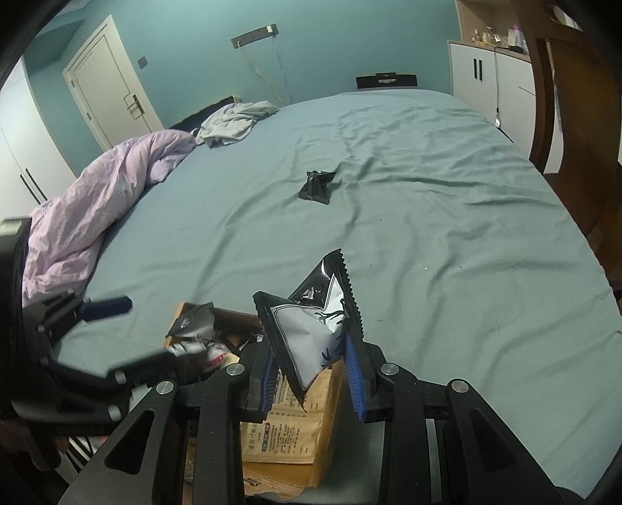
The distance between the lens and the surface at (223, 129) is 0.675 m.
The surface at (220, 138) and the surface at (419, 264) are 0.750 m apart.
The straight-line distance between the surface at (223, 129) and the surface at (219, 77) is 1.223 m.
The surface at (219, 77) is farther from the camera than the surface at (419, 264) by 1.039 m.
